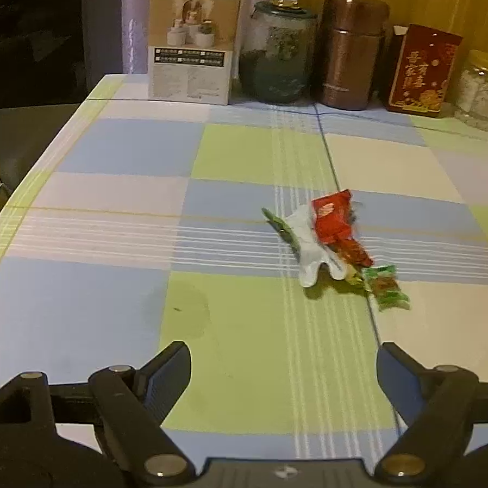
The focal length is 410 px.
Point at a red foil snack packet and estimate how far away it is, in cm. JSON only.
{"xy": [333, 209], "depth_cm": 40.4}
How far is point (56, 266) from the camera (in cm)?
33.5
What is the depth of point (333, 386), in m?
0.292
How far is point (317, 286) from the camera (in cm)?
36.7
